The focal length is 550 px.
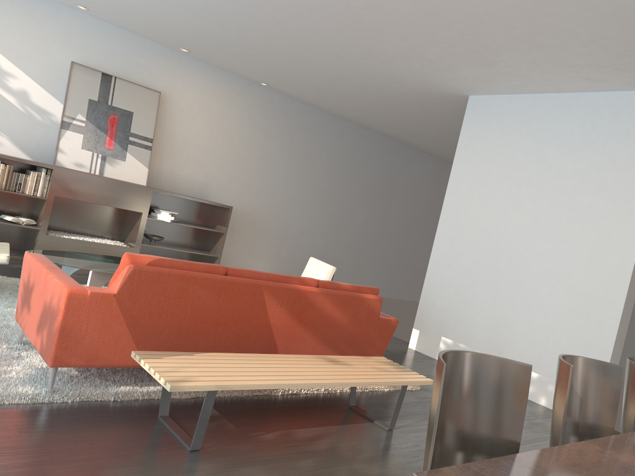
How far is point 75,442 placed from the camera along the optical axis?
255cm

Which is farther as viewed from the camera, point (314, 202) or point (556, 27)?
point (314, 202)

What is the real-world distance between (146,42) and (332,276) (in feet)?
14.4

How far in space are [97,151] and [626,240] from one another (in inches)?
242

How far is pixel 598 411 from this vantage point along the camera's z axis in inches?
89.8

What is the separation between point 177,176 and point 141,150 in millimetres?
827

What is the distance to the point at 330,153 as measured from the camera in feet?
32.7

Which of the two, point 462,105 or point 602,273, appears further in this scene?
point 462,105

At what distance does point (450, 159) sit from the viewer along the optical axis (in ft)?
38.2

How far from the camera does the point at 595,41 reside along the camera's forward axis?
4349 millimetres

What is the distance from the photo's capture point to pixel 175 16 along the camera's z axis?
626cm

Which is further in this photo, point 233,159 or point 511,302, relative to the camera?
point 233,159

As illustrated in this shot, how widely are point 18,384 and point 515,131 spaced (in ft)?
17.4

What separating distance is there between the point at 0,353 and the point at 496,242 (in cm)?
479

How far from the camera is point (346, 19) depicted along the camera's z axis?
513 cm

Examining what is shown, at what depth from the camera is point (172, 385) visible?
8.43 ft

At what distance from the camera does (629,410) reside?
248 centimetres

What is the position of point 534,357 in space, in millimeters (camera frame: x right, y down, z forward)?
(2182, 1247, 5521)

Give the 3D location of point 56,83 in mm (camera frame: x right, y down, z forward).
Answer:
(-3305, -1900, 6970)

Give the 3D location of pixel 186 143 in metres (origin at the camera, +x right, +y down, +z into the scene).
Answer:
(-1.95, -1.34, 8.20)

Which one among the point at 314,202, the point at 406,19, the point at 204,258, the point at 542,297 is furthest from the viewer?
the point at 314,202

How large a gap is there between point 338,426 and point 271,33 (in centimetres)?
432

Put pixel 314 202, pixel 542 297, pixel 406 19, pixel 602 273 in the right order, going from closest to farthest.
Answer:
1. pixel 406 19
2. pixel 602 273
3. pixel 542 297
4. pixel 314 202
